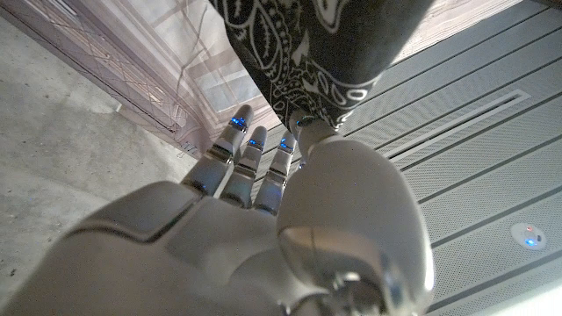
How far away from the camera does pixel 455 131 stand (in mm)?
1207

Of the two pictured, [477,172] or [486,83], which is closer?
[477,172]

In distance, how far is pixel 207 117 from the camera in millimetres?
658

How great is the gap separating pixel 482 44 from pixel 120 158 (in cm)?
229.9

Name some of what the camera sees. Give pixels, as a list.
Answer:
- cloth (325, 53)

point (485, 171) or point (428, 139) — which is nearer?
point (485, 171)

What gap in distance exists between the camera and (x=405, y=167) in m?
1.199

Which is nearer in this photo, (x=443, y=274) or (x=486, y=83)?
(x=443, y=274)

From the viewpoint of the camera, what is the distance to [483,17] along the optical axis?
0.632m

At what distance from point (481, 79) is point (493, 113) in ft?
0.938

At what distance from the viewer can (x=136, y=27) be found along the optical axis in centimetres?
45.3

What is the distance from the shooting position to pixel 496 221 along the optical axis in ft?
3.128

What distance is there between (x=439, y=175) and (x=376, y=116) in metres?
0.544

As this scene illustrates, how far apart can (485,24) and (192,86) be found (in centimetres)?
222.2

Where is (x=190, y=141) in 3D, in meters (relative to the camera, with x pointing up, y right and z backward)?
(0.081, -0.354, -0.740)

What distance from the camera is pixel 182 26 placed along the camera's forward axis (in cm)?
47.5

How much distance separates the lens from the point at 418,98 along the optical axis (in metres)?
1.397

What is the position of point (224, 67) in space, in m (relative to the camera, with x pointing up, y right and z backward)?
(0.251, -0.167, -0.542)
